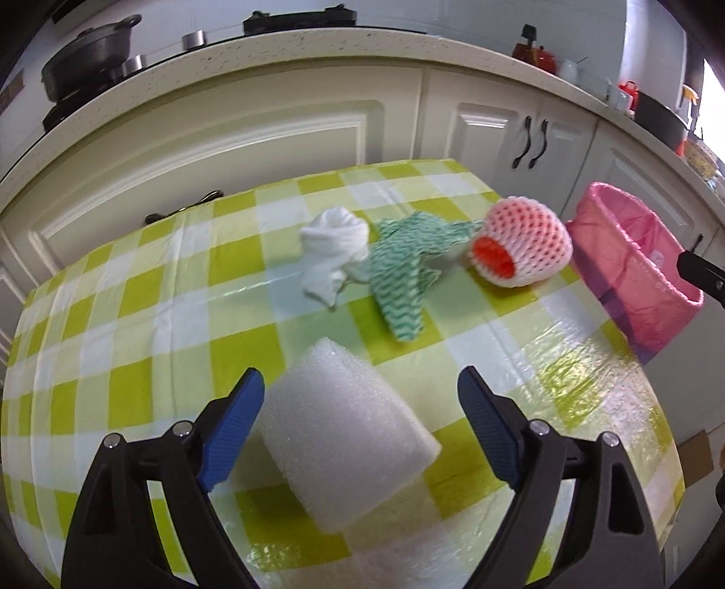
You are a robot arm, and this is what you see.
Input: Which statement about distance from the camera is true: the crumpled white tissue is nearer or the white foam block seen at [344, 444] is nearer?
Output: The white foam block is nearer
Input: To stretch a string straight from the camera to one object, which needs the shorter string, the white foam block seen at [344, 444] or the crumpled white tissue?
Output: The white foam block
